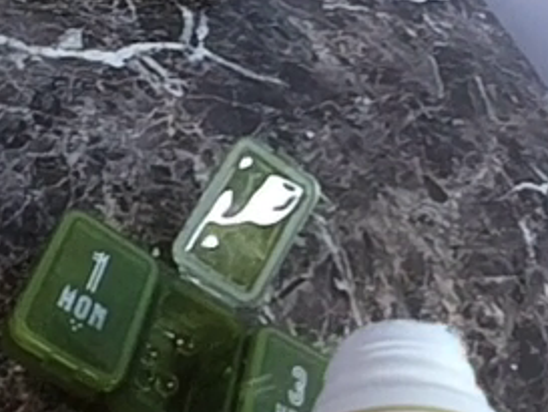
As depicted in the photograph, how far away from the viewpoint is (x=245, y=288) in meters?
0.188

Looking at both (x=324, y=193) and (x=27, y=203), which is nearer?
(x=27, y=203)

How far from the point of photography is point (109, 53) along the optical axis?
24.0 cm

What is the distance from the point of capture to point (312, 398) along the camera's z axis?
0.584ft

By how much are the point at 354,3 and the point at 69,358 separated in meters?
0.310

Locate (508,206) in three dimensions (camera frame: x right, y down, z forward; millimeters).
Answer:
(133, 1, 377)

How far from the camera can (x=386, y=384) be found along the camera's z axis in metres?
0.095

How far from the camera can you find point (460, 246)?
1.046ft

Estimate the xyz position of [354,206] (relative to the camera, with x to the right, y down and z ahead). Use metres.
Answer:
(0.033, 0.000, 0.283)

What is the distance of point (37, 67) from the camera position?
8.46 inches

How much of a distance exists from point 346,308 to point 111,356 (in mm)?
113

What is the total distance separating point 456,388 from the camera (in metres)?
0.096

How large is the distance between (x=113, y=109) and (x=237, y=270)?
7.8 cm

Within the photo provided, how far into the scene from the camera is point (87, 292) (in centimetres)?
15.5

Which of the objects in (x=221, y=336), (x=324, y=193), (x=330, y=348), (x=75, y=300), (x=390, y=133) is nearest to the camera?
(x=75, y=300)

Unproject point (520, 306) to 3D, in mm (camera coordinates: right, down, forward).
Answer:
(120, 51, 321)

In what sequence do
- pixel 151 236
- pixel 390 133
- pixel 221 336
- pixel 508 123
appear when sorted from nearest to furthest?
1. pixel 221 336
2. pixel 151 236
3. pixel 390 133
4. pixel 508 123

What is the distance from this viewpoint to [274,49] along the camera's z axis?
12.25 inches

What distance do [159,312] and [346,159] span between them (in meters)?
0.149

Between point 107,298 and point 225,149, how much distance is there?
10.5 cm

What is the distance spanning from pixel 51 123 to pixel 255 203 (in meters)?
0.072

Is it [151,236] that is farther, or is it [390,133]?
[390,133]
